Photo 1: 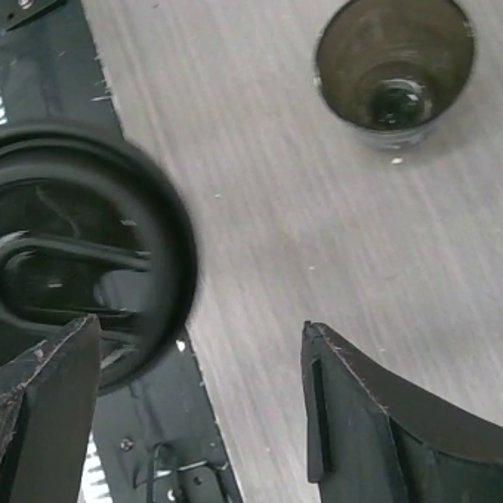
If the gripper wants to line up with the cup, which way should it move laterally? right
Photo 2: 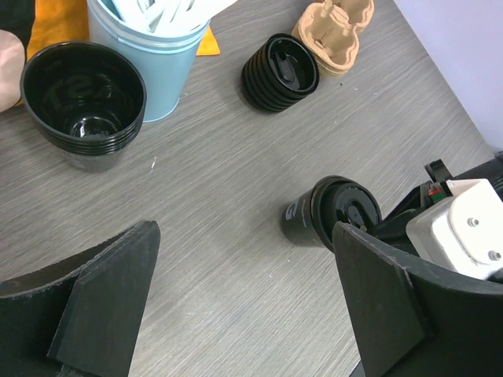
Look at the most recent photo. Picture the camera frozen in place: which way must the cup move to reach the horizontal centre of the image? right
